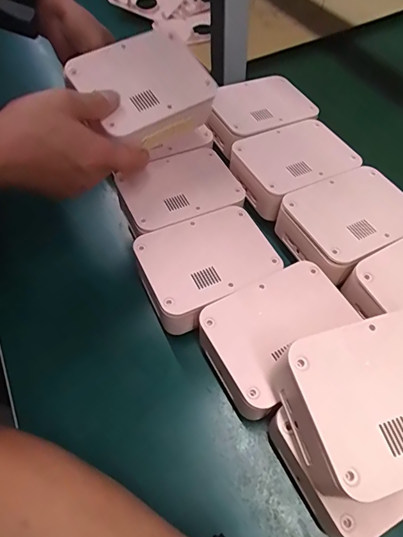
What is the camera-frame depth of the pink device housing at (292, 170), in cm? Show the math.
Edges: (248, 201), (343, 141)
Physical size parallel to the image plane ≈ 13.0 cm
Size in the image = √((343 - 248)² + (201 - 141)²) = 112 px
Focal length ≈ 390 px
Depth = focal length × physical size / size in the image = 390 × 13.0 / 112 = 45.3 cm
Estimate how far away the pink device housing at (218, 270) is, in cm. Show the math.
Edges: (147, 294), (264, 236)
Physical size parallel to the image plane ≈ 13.1 cm
Size in the image = √((264 - 147)² + (294 - 236)²) = 131 px
Depth = focal length × physical size / size in the image = 390 × 13.1 / 131 = 39.0 cm
